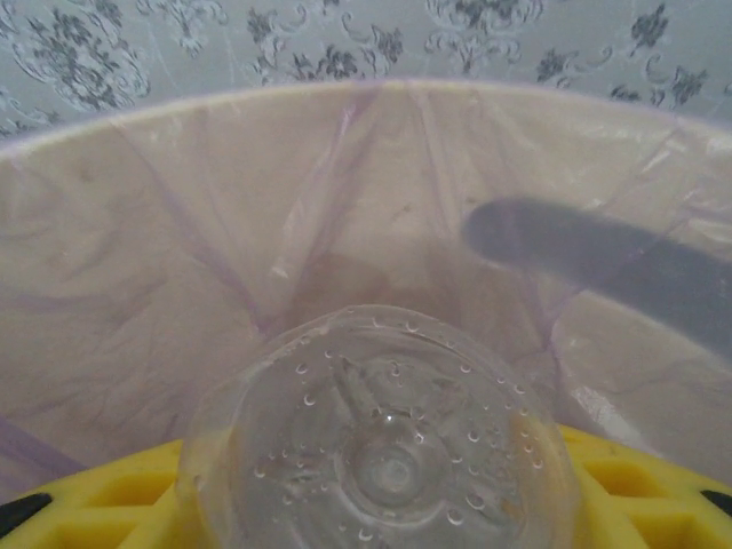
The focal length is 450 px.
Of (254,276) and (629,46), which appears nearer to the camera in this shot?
(254,276)

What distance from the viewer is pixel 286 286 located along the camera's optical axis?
133 mm

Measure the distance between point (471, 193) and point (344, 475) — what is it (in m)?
0.084

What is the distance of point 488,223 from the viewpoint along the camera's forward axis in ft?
0.431

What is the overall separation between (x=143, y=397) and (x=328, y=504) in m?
0.087

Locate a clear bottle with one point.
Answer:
(383,447)

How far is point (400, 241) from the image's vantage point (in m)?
0.135

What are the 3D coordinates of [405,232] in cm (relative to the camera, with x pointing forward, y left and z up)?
(13.3, -1.1, 1.3)

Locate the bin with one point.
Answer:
(173, 150)

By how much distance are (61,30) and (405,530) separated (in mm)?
234

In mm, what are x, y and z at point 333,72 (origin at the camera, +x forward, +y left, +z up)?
(188, 14, 86)

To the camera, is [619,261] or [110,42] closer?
[619,261]

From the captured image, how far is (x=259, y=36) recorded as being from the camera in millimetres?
180

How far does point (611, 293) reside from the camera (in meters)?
0.132

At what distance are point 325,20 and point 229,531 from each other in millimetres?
173

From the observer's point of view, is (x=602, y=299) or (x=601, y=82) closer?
(x=602, y=299)

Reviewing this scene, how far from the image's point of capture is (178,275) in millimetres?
122

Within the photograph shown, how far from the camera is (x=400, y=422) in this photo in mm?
80

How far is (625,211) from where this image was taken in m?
0.120
